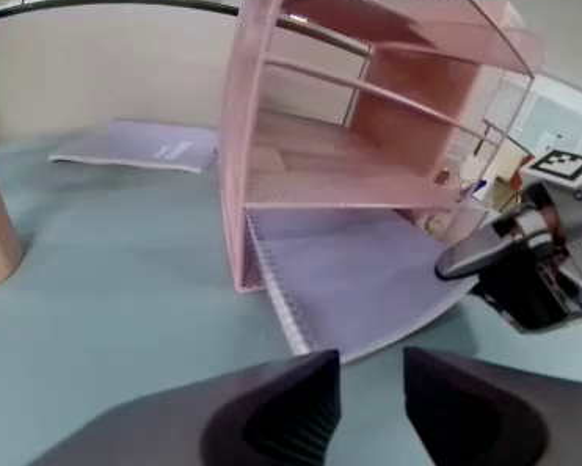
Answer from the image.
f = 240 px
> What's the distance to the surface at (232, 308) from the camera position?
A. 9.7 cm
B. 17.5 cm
B. 17.5 cm
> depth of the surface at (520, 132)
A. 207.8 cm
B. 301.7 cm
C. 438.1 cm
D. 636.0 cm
B. 301.7 cm
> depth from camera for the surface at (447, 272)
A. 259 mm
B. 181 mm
B. 181 mm
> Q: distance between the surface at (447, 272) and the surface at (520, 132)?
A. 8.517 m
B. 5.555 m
B. 5.555 m
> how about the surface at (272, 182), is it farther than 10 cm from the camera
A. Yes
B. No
A. Yes
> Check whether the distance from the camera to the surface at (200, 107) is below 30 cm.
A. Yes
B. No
B. No
